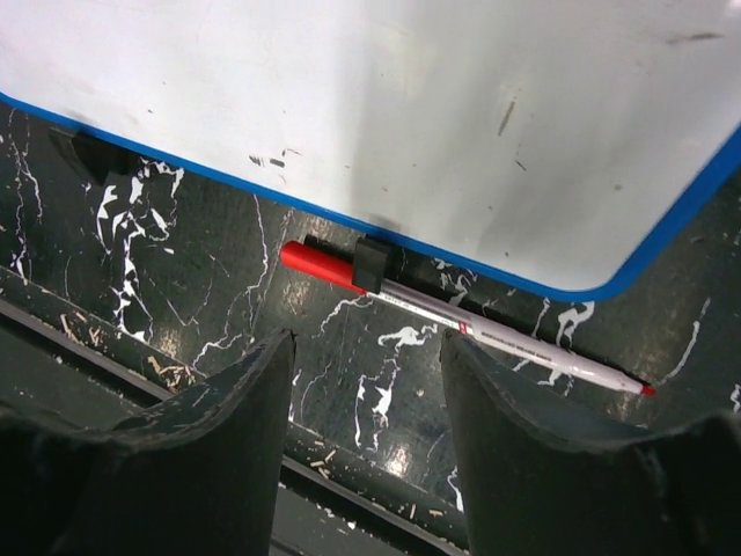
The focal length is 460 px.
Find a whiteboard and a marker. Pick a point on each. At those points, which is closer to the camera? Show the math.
Whiteboard: at (534, 144), depth ≈ 12.3 cm
Marker: at (299, 257), depth ≈ 20.6 cm
Comparison: 12.3 < 20.6
Answer: whiteboard
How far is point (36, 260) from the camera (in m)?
0.273
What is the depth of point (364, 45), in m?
0.121
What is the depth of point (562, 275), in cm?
15.6
